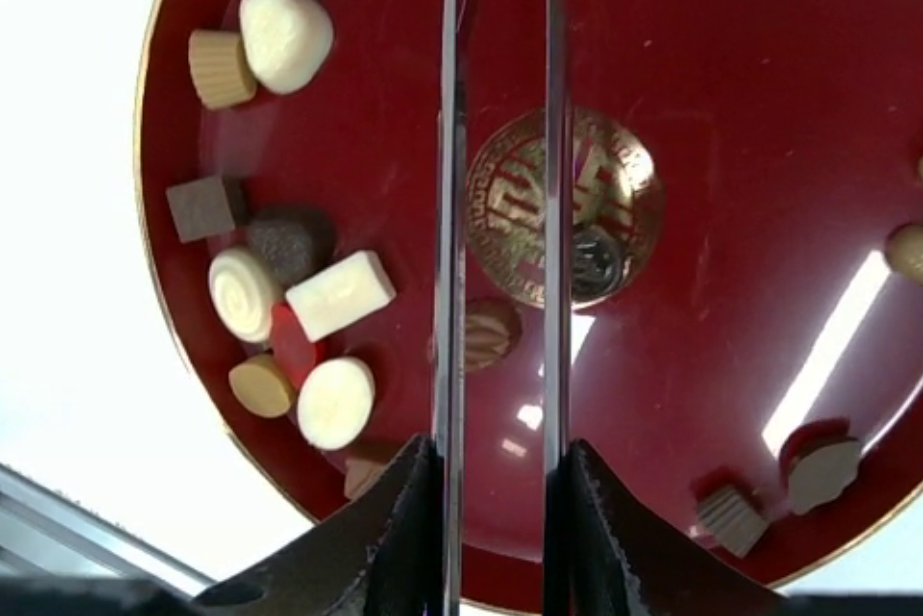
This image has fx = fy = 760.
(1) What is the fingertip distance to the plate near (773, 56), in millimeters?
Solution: 168 millimeters
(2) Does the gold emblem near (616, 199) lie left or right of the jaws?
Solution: Right
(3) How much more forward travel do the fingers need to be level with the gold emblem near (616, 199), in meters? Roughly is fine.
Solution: 0.13 meters
